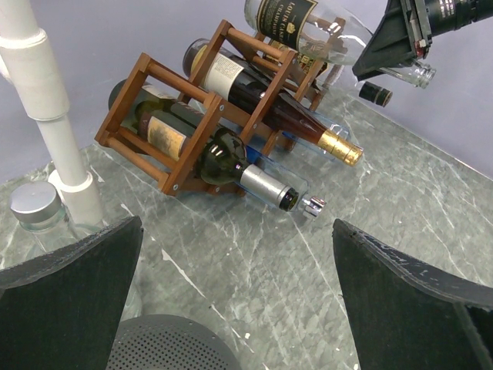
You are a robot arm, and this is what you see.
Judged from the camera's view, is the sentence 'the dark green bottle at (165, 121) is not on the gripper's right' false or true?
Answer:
true
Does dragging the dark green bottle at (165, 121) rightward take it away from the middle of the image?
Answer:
no
